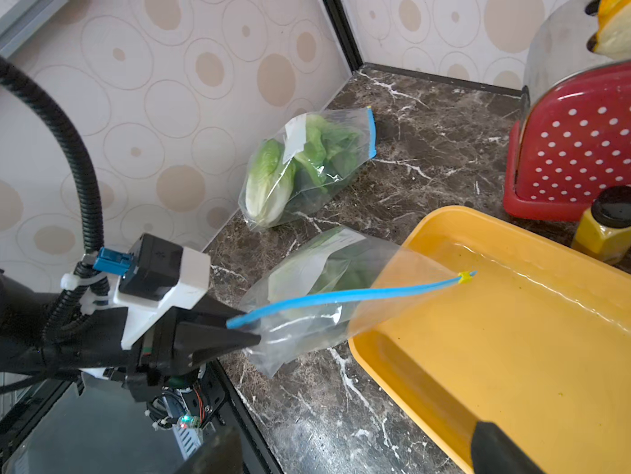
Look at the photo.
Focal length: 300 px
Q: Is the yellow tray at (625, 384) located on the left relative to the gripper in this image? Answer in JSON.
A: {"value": false}
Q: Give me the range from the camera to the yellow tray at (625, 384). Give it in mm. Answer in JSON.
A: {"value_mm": 330}
